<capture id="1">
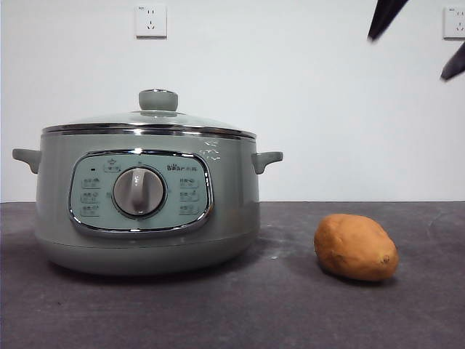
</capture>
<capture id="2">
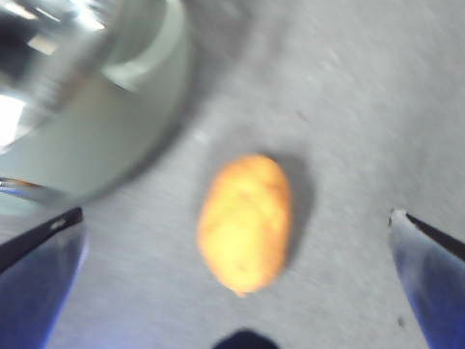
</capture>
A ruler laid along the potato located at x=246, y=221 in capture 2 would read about 9.4 centimeters.
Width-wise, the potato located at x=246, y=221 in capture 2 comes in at 6.6 centimeters.
